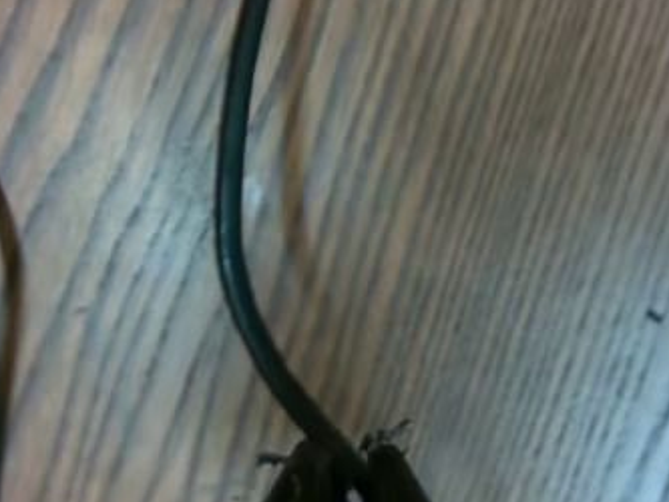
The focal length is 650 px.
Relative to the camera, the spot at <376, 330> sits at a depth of 0.14 m.
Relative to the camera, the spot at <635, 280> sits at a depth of 0.13 m.
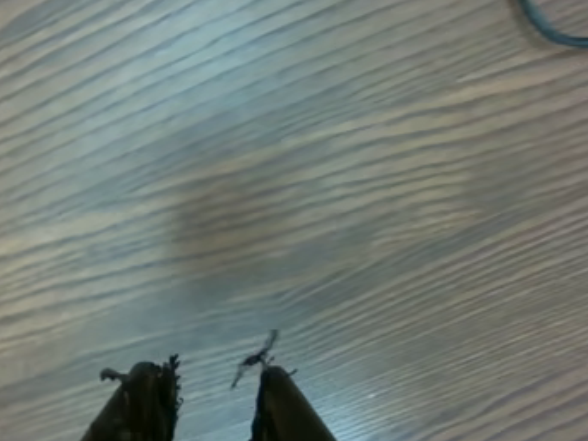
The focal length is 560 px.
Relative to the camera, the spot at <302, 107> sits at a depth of 0.28 m.
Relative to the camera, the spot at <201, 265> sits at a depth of 0.28 m.
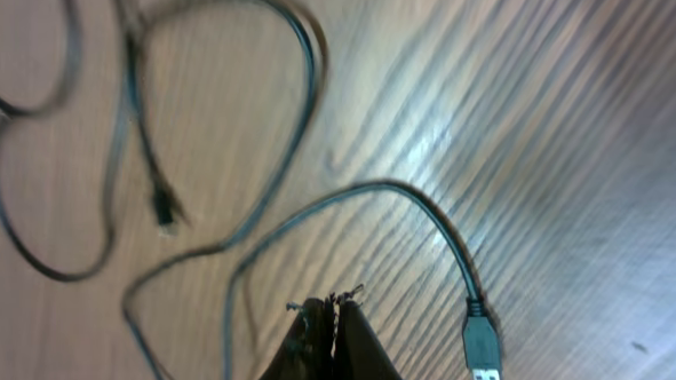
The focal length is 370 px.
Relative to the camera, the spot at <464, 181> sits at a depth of 0.16 m.
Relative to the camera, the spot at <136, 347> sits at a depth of 0.31 m.
